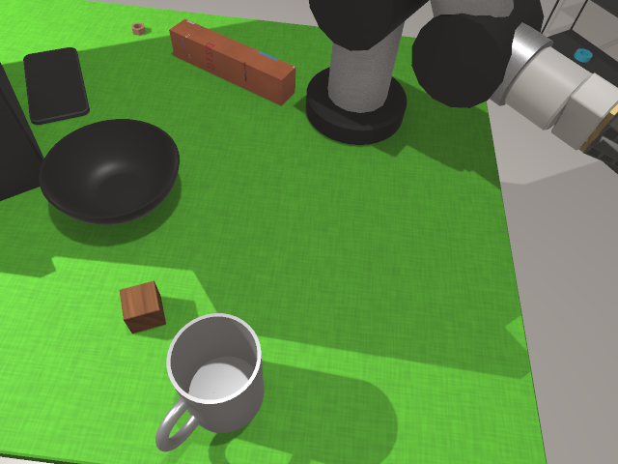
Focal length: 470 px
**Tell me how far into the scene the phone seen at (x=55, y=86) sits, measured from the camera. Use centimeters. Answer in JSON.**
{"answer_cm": 67.9}

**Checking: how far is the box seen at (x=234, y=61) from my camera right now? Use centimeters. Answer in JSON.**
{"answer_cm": 68.1}

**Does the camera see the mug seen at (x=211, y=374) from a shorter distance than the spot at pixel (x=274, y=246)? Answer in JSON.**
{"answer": true}

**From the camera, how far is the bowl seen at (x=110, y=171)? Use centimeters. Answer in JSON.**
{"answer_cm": 59.8}

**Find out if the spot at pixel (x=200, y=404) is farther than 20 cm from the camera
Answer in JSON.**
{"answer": true}

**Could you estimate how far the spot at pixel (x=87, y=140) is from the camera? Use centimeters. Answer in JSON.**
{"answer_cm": 58.2}

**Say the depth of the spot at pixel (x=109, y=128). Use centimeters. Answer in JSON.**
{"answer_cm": 58.8}

